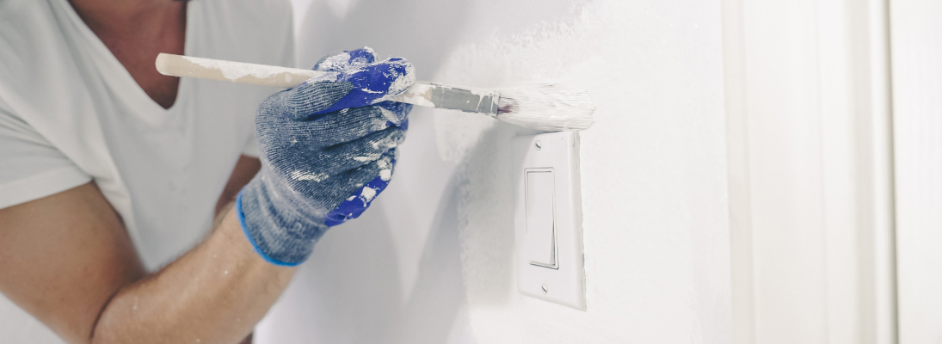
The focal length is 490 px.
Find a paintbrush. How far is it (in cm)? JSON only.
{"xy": [430, 95], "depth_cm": 30.5}
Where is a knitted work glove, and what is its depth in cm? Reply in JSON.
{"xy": [324, 154], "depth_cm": 36.0}
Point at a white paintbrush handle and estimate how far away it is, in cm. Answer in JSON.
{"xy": [301, 76], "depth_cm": 31.3}
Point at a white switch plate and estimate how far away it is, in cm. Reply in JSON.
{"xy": [563, 218], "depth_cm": 30.3}
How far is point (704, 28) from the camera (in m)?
0.248
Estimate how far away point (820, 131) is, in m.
0.216
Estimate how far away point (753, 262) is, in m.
0.231
